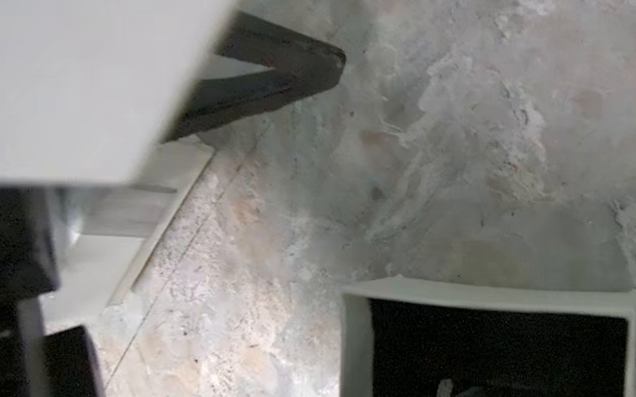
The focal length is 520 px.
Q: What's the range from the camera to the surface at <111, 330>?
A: Around 9.2 in
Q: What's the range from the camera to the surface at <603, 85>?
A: Around 5.2 in
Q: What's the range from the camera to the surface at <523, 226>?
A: Around 5.6 in
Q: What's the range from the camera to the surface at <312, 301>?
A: Around 7.1 in
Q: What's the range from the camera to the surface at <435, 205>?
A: Around 6.2 in
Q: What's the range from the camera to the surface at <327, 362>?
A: Around 7.0 in
